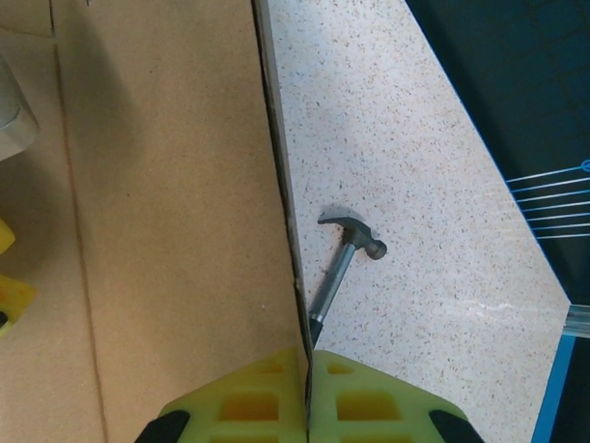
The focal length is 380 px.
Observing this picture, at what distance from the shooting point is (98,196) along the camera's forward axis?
0.191 meters

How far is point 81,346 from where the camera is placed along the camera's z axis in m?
0.204

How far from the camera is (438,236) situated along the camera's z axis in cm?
39.4

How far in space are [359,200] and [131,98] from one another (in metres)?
0.216

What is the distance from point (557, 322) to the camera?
535 millimetres

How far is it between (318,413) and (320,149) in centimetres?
26.9

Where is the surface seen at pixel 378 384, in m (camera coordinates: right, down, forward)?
(0.016, 0.031, 0.071)

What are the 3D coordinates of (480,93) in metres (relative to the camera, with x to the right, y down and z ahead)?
(0.221, -0.153, 0.446)

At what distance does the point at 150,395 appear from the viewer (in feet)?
0.555

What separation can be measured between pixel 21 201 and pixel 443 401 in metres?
0.218

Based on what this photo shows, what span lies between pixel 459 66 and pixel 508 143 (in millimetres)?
118

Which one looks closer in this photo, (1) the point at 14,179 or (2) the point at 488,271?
(1) the point at 14,179

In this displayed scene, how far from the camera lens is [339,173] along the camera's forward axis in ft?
1.062

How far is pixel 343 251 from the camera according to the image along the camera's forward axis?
30.8cm

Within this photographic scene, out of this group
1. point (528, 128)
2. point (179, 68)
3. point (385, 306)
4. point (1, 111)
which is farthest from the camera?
point (528, 128)

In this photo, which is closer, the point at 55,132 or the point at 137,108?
the point at 137,108

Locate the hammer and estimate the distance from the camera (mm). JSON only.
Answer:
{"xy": [342, 269], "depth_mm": 303}

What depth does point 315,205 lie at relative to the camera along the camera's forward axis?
1.005ft
